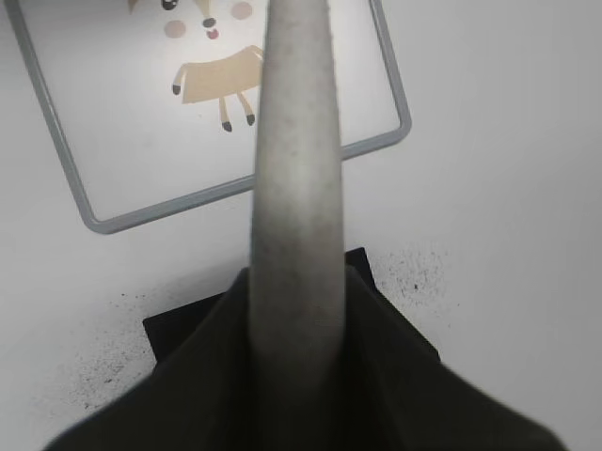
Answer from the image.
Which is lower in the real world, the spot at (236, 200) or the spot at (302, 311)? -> spot at (236, 200)
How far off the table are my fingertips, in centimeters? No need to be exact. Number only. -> 19
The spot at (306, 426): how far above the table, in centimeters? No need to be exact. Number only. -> 24
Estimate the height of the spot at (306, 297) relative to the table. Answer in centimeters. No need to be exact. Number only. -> 24
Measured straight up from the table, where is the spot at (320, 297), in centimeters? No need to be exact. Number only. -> 24
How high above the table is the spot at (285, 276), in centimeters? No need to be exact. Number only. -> 24
